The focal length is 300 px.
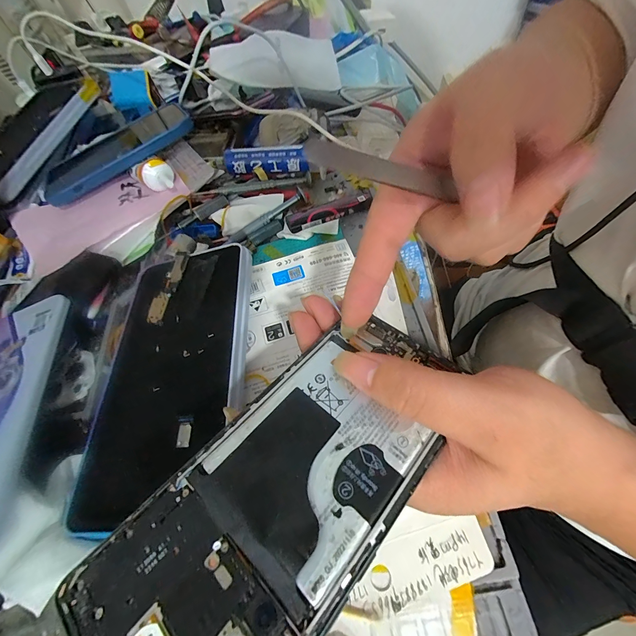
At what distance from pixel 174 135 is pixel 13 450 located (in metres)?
0.30

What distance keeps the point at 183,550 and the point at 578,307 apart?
0.987 ft

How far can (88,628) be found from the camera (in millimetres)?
95

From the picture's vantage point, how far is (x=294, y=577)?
9.9cm

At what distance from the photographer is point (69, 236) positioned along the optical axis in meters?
0.30

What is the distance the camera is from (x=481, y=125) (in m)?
0.12

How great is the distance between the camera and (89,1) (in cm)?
58.7

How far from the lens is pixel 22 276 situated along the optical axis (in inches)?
11.40

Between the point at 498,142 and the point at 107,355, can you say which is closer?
the point at 498,142

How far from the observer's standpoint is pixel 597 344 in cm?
23.0

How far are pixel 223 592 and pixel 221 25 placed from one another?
768 millimetres

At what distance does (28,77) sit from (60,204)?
0.960 ft

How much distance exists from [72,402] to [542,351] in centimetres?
38.2

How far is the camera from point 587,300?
23.6cm

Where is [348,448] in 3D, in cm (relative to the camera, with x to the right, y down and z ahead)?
(1.3, 5.3, 12.4)

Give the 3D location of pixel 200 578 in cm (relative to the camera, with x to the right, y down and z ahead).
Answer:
(-3.9, 8.7, 10.1)

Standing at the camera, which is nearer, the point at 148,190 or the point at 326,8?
the point at 148,190

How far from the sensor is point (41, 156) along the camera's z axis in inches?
12.85

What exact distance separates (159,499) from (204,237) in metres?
0.23

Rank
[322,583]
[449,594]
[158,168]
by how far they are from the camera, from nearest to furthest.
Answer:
[322,583] → [449,594] → [158,168]

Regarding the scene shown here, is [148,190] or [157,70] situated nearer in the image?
[148,190]

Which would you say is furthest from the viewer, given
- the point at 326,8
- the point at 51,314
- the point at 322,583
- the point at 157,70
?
the point at 326,8

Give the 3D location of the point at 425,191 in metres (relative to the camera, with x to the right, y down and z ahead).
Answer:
(0.053, -0.062, 0.149)
